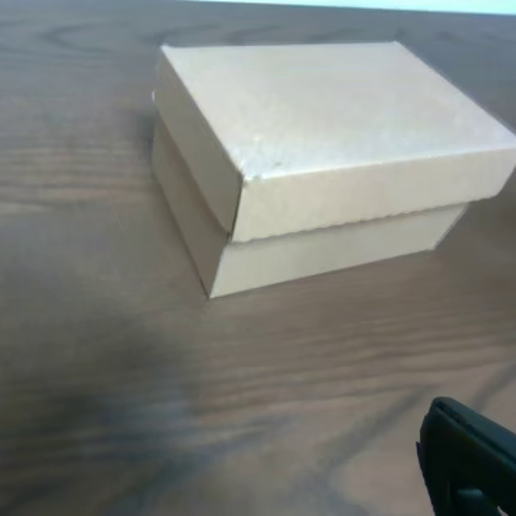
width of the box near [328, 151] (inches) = 6
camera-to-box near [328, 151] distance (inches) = 10
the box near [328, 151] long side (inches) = 9
